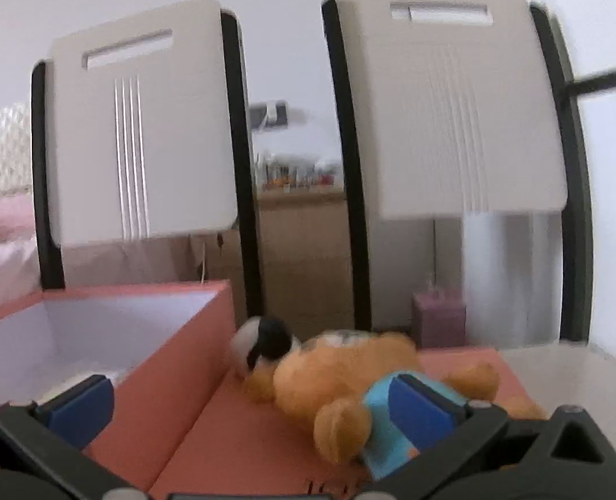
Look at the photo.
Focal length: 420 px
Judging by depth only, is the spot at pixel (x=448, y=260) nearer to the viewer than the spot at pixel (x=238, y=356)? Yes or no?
no
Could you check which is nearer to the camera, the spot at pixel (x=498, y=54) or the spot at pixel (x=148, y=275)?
the spot at pixel (x=498, y=54)
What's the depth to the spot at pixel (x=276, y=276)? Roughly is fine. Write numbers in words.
one thousand fifteen millimetres
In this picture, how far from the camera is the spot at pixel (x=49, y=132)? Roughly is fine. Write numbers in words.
five hundred thirty-nine millimetres
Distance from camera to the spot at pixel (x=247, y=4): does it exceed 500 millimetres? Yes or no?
yes
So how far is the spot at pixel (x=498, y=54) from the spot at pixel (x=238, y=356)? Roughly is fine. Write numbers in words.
five hundred nine millimetres
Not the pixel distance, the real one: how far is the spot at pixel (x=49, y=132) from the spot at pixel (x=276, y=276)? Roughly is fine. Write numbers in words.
six hundred seventeen millimetres
